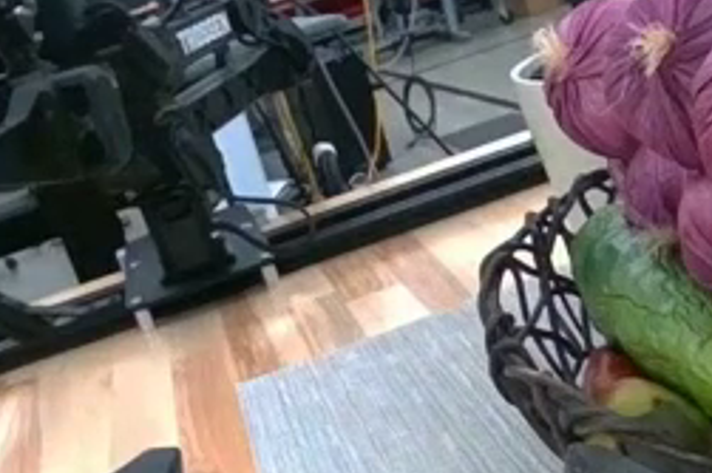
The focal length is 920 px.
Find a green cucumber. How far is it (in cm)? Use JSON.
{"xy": [704, 352], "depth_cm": 25.3}
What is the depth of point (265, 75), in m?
0.842
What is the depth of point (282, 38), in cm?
86.4
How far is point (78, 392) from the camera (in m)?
0.677
